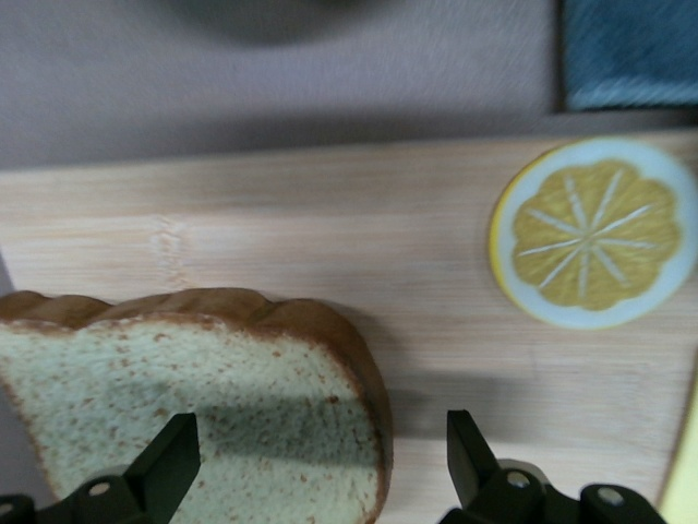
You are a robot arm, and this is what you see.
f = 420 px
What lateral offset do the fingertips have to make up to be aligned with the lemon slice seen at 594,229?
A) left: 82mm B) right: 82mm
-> B) right: 82mm
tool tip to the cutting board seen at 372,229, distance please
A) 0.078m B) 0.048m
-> A) 0.078m
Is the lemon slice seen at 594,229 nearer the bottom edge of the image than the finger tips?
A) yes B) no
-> B) no
